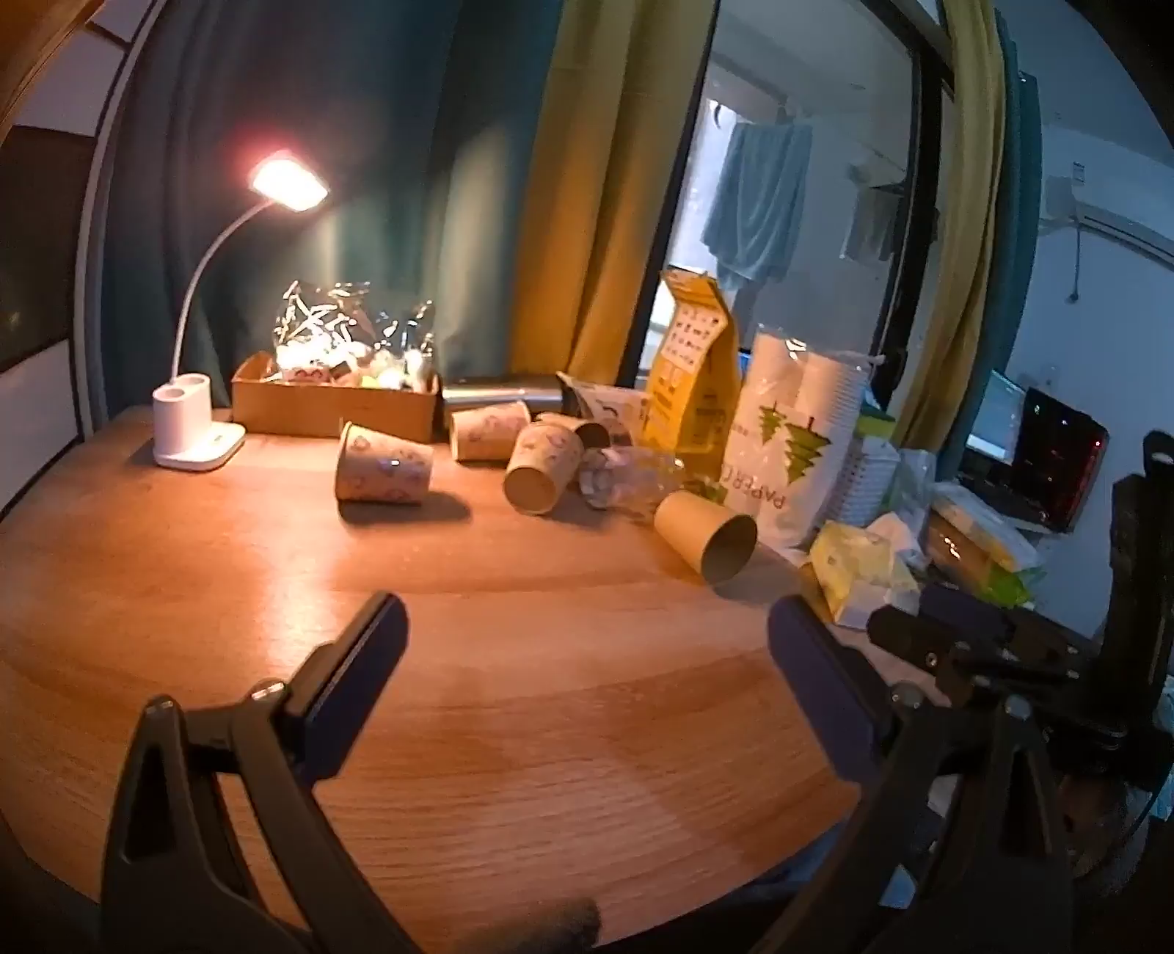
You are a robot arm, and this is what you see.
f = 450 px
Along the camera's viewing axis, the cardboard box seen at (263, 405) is 419 millimeters out.
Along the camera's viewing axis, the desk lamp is 350 millimeters out.
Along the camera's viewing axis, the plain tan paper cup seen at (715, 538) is 397 millimeters out.
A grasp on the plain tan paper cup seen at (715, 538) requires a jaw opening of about 58 millimeters.
